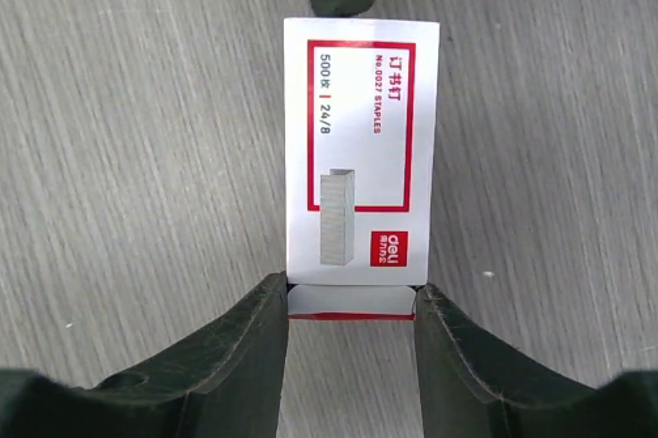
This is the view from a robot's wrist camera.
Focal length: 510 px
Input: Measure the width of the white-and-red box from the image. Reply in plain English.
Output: To fit around the white-and-red box, the fingers should spread 0.037 m.
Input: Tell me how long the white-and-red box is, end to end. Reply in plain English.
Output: Physically, the white-and-red box is about 0.077 m in length.
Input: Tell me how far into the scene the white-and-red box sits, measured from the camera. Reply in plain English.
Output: In camera coordinates, the white-and-red box has a depth of 0.126 m.
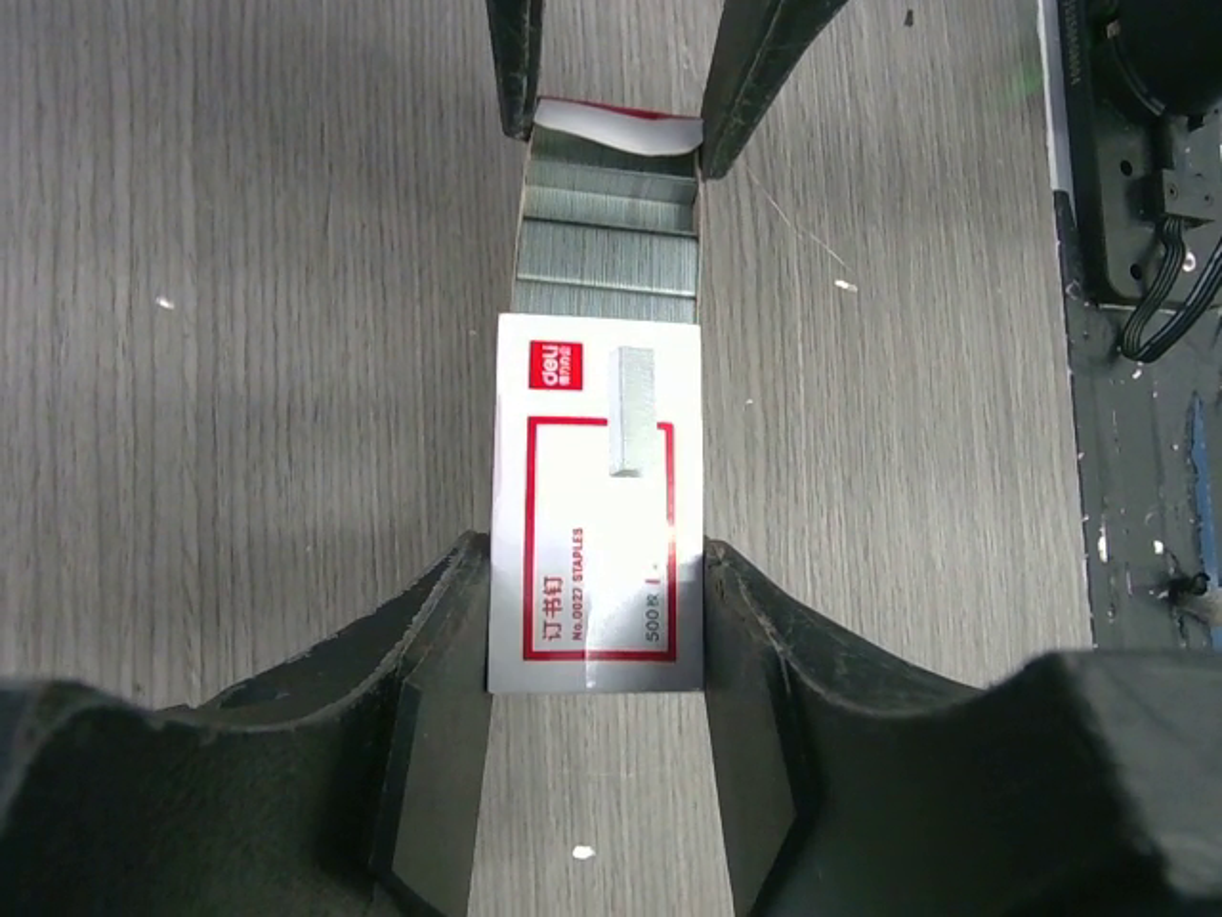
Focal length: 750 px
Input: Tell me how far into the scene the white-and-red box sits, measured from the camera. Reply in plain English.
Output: In camera coordinates, the white-and-red box has a depth of 0.130 m.
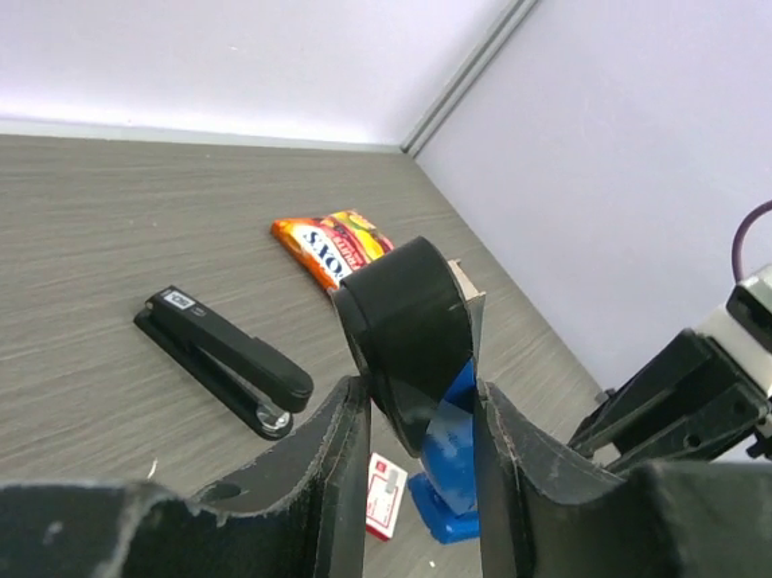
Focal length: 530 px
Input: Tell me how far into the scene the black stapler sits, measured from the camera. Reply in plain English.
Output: In camera coordinates, the black stapler has a depth of 0.402 m.
